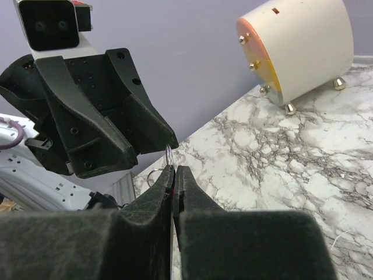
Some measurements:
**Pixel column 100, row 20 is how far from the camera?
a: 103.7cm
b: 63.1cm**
b

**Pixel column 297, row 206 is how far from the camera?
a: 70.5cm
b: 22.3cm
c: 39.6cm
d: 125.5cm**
c

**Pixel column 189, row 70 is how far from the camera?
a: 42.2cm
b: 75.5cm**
b

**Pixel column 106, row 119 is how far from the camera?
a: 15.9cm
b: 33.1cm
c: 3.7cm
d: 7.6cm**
a

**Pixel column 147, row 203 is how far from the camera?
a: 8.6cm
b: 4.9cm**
a

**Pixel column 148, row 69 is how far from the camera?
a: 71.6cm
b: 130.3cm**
a

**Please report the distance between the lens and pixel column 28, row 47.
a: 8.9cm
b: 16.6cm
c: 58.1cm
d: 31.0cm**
c

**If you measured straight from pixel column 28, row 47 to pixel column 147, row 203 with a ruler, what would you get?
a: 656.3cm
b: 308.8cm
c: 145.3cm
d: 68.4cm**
d

